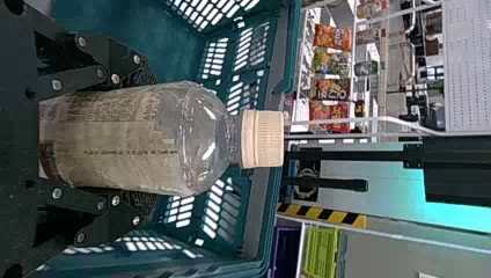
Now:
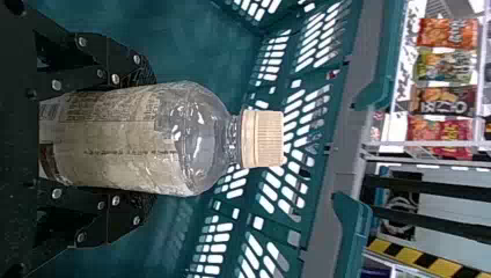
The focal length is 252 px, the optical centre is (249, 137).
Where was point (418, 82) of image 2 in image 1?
[315, 75]
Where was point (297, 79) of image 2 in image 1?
[236, 74]
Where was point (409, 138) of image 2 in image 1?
[310, 118]
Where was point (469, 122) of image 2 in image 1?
[348, 105]
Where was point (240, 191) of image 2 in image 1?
hidden
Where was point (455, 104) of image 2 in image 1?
[339, 92]
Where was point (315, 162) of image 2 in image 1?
hidden
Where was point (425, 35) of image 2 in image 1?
[319, 37]
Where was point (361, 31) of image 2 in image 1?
[276, 48]
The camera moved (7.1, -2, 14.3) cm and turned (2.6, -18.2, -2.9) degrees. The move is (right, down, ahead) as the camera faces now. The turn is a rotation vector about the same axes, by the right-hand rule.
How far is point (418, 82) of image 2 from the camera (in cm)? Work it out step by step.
In image 1: (315, 75)
Lens distortion: small
Without the rotation = (315, 75) rotated by (-2.6, 18.2, 2.9) degrees = (414, 85)
Shift in x = 414 - 418 = -4 px, too small to triangulate
Depth: about 116.6 cm
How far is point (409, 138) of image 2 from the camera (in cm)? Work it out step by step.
In image 1: (310, 118)
Lens distortion: small
Without the rotation = (310, 118) rotated by (-2.6, 18.2, 2.9) degrees = (406, 133)
Shift in y = 133 - 138 = -5 px, too small to triangulate
Depth: about 108.5 cm
